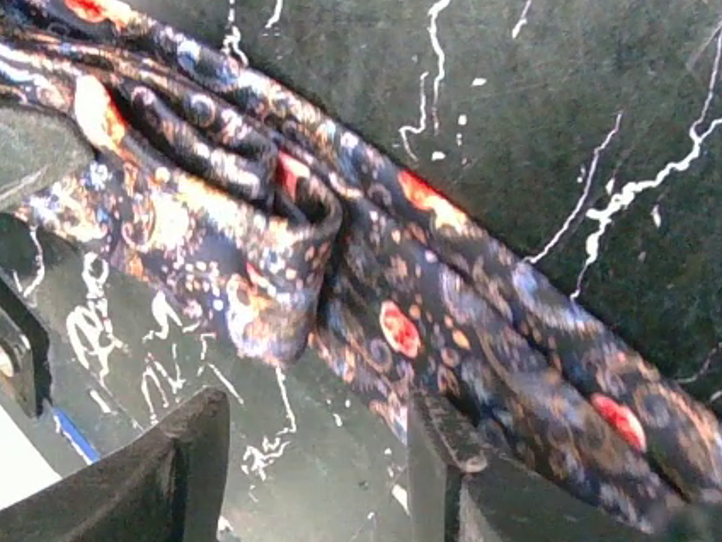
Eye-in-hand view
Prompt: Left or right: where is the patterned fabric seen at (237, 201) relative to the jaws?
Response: left

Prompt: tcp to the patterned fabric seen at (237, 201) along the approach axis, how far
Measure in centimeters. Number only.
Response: 3.1

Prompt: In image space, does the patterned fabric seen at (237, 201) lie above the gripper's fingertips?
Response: yes

